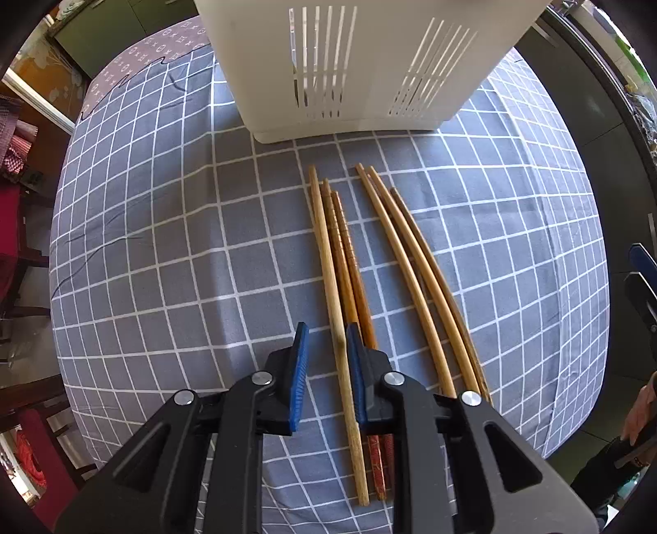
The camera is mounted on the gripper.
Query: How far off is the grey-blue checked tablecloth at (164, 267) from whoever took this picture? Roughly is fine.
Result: 13 cm.
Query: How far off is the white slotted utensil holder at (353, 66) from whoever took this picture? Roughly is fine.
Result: 8 cm.
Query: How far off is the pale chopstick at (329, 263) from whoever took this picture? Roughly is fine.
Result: 14 cm.
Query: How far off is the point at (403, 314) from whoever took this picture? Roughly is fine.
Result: 14 cm.
